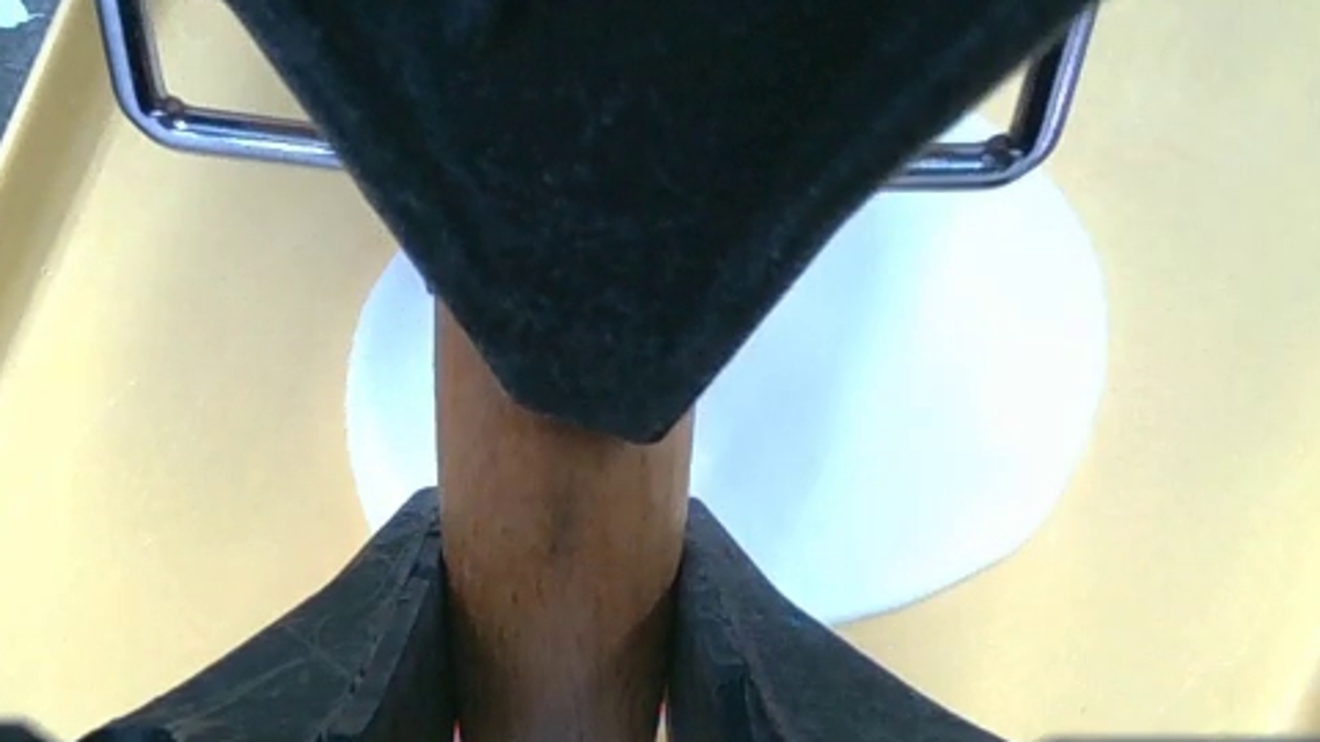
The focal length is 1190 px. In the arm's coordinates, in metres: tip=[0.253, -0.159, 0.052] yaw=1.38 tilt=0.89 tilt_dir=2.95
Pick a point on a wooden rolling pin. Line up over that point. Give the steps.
Wooden rolling pin: at (565, 501)
Spot straight below the gripper: (562, 515)
Gap right in the image ≈ 0.000 m
Gap up in the image ≈ 0.005 m
Image right, in the arm's axes = (cos(yaw), sin(yaw)) = (cos(1.38), sin(1.38)) = (0.190, 0.982)
Image up, in the arm's axes = (-sin(yaw), cos(yaw)) = (-0.982, 0.190)
Move = gap right × image right + gap up × image up = 0.000 × (0.190, 0.982) + 0.005 × (-0.982, 0.190) = (-0.005, 0.001) m
Goal = tip + move = (0.253, -0.159) + (-0.005, 0.001) = (0.248, -0.158) m
Length of the move = √((-0.005)² + 0.001²) = 0.005 m
Lined up already (within 0.02 m)? 0.005 < 0.02, so yes
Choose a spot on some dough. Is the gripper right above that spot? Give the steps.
Dough: at (897, 410)
Spot straight below the gripper: (562, 515)
Gap right in the image ≈ 0.050 m
Gap up in the image ≈ 0.013 m
Image right, in the arm's axes = (cos(yaw), sin(yaw)) = (cos(1.38), sin(1.38)) = (0.190, 0.982)
Image up, in the arm's axes = (-sin(yaw), cos(yaw)) = (-0.982, 0.190)
Move = gap right × image right + gap up × image up = 0.050 × (0.190, 0.982) + 0.013 × (-0.982, 0.190) = (-0.003, 0.052) m
Goal = tip + move = (0.253, -0.159) + (-0.003, 0.052) = (0.250, -0.107) m
Length of the move = √((-0.003)² + 0.052²) = 0.052 m
Lined up (within 0.02 m)? 0.052 ≥ 0.02, so no
